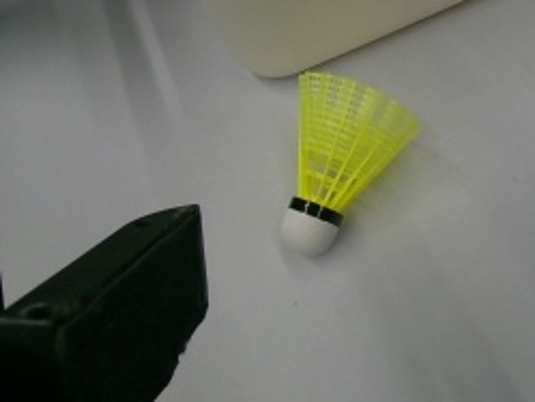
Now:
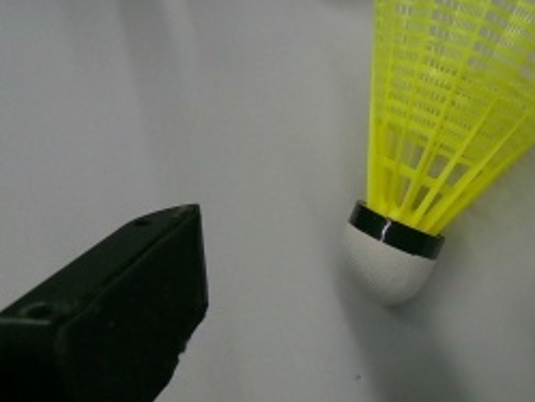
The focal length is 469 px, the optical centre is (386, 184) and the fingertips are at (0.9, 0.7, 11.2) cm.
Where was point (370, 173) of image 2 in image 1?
[299, 178]
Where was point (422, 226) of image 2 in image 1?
[329, 205]
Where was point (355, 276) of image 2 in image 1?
[292, 236]
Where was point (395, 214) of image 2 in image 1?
[313, 199]
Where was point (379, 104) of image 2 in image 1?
[303, 141]
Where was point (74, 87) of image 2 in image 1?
[94, 142]
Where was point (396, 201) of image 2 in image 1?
[313, 192]
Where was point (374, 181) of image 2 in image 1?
[302, 182]
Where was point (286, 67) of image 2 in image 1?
[246, 127]
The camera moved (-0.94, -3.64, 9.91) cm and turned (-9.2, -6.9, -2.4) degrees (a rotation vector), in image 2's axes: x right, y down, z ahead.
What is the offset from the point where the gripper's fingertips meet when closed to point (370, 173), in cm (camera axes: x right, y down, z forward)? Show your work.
Same point in image 1: (299, 178)
Lens distortion: small
With the camera's turn undone = (299, 178) rotated by (9.2, 6.9, 2.4) degrees = (358, 100)
Shift in y = 100 - 173 = -73 px
Pixels from centre = 100 - 184 = -84 px
Depth = (focal length * move down - pixels from centre * move ahead) / shift = (469 * (-3.64) - (-84) * 9.91) / (-73) = (-1707.16 - (-832.44)) / (-73) = -874.72 / (-73) = 12.0 cm
Right of the camera = (x - centre x) * depth / focal length = (370 - 386) * 12.0 / 469 = -0.4 cm
Down from the camera = (y - centre y) * depth / focal length = (173 - 184) * 12.0 / 469 = -0.3 cm
Offset = (right, down, depth) - fingertips = (-0.4, -0.3, 12.0) - (0.9, 0.7, 11.2) = (-1.3, -1.0, 0.8) cm
Between the fingers? maybe
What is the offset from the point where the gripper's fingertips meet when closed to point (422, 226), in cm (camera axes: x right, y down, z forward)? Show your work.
Same point in image 1: (329, 205)
Lens distortion: small
With the camera's turn undone = (329, 205) rotated by (9.2, 6.9, 2.4) degrees = (386, 128)
Shift in y = 128 - 226 = -98 px
Pixels from centre = 128 - 184 = -56 px
Depth = (focal length * move down - pixels from centre * move ahead) / shift = (469 * (-3.64) - (-56) * 9.91) / (-98) = (-1707.16 - (-554.96)) / (-98) = -1152.2 / (-98) = 11.8 cm
Right of the camera = (x - centre x) * depth / focal length = (422 - 386) * 11.8 / 469 = 0.9 cm
Down from the camera = (y - centre y) * depth / focal length = (226 - 184) * 11.8 / 469 = 1.1 cm
Offset = (right, down, depth) - fingertips = (0.9, 1.1, 11.8) - (0.9, 0.7, 11.2) = (0.0, 0.4, 0.6) cm
Between the fingers? yes
